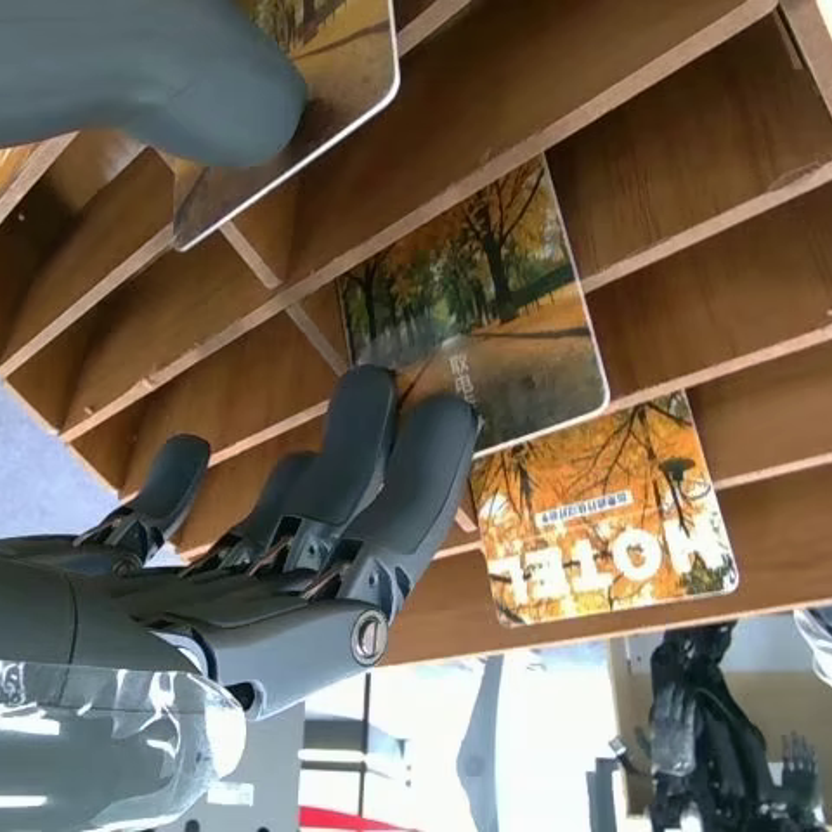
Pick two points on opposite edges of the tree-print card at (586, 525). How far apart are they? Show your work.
Physical size ≈ 4.8 cm
Edge pixels: (486, 554), (713, 489)
Size in pixels = √((713 - 486)² + (554 - 489)²) = 236 px
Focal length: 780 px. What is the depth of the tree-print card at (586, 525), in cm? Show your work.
Distance from the camera = focal length × physical size / size in pixels = 780 × 4.8 / 236 = 15.9 cm
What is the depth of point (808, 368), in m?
0.139
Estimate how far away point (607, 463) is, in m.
0.154
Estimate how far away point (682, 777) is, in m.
1.298
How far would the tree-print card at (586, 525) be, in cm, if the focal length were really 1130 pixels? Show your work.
Distance from the camera = focal length × physical size / size in pixels = 1130 × 4.8 / 236 = 23.0 cm
